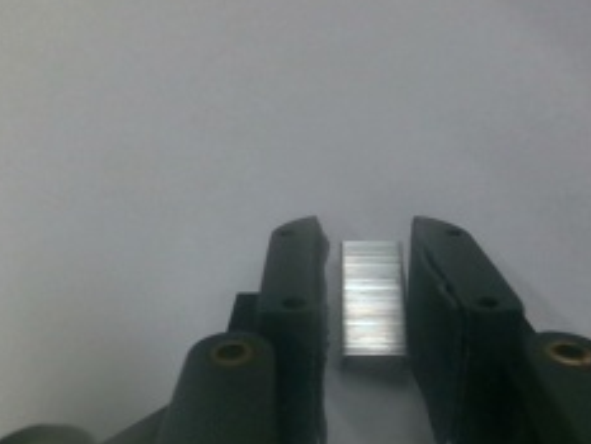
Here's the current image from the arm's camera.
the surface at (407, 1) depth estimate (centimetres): 16.1
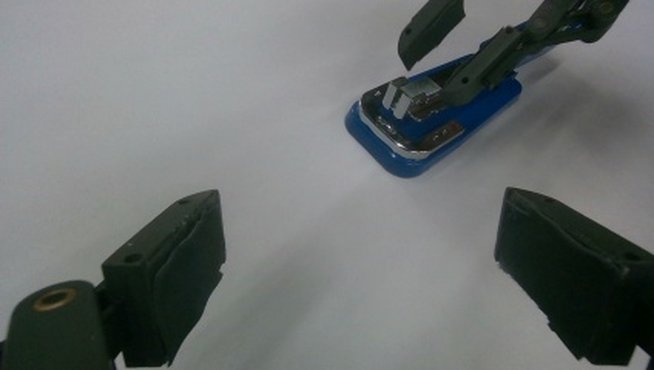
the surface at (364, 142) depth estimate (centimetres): 19.3
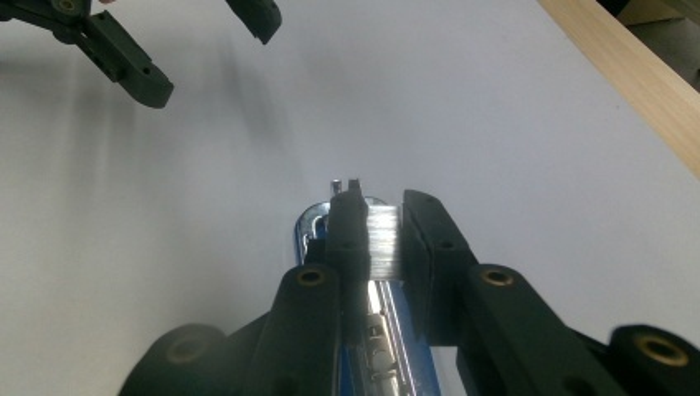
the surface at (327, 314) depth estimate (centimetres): 6.1
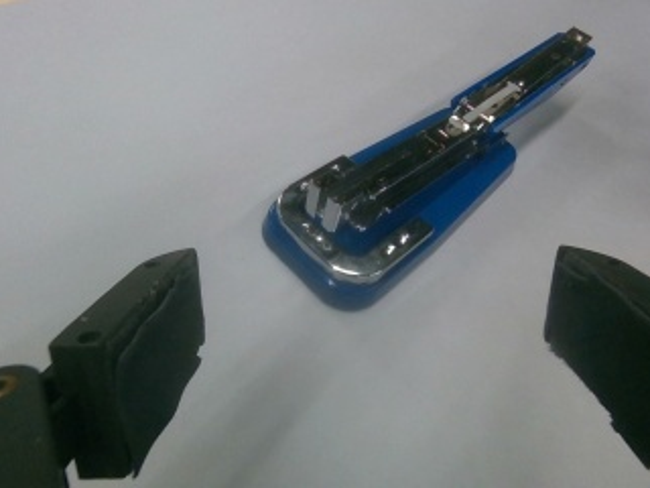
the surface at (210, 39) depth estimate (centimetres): 26.1
